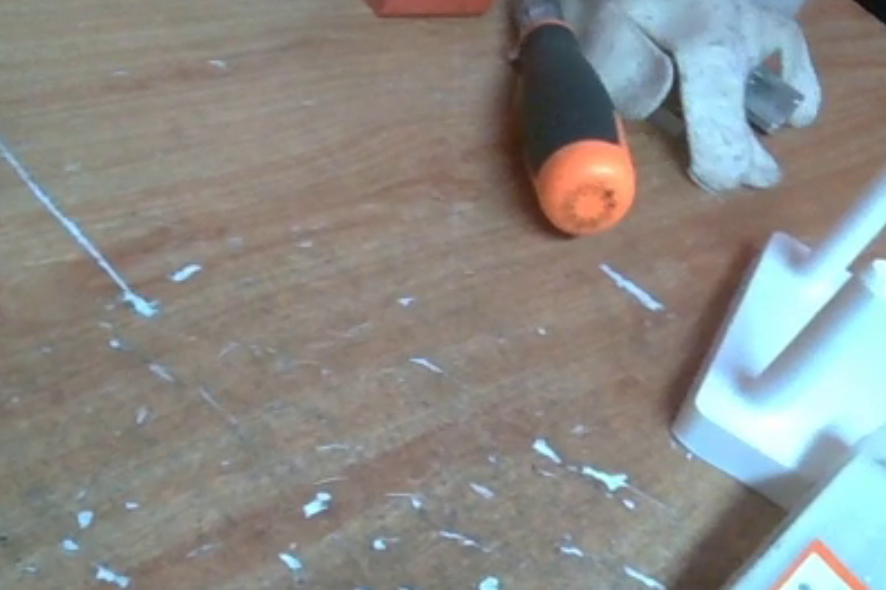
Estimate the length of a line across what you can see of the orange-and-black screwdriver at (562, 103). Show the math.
Physical size ≈ 3.2 cm
Opposite edges: (522, 114), (607, 92)
Size in the image = sqrt((607 - 522)^2 + (114 - 92)^2) = 88 px
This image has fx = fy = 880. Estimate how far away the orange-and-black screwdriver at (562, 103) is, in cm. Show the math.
Depth = focal length * physical size / size in the image = 880 * 3.2 / 88 = 32.0 cm
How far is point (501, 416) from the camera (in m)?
0.263
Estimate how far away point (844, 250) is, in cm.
31.2
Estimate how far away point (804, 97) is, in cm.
41.8
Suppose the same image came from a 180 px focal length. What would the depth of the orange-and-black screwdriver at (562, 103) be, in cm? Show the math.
Depth = focal length * physical size / size in the image = 180 * 3.2 / 88 = 6.5 cm
